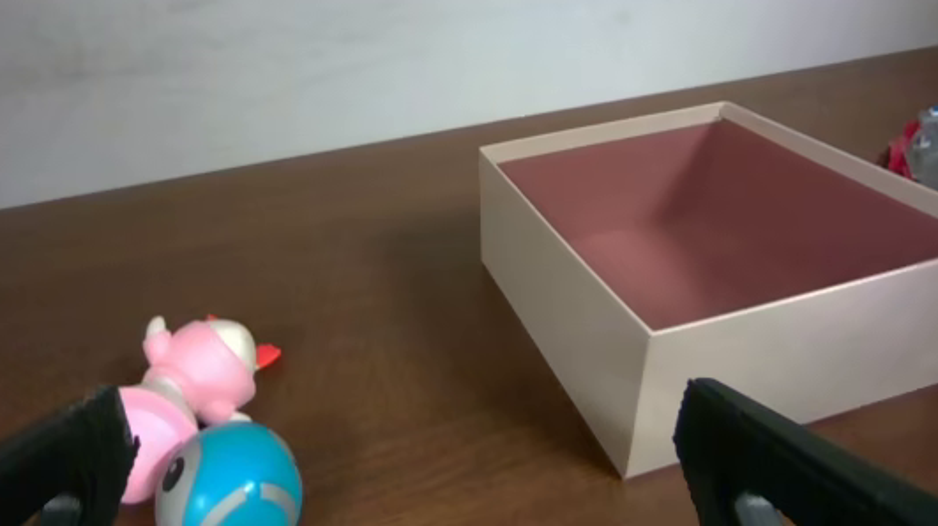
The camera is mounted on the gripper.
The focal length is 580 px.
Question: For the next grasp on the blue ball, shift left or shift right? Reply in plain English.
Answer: From what I can see, left.

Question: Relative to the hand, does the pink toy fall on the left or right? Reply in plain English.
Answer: I'm going with left.

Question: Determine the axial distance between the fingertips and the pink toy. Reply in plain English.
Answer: 16.7 centimeters.

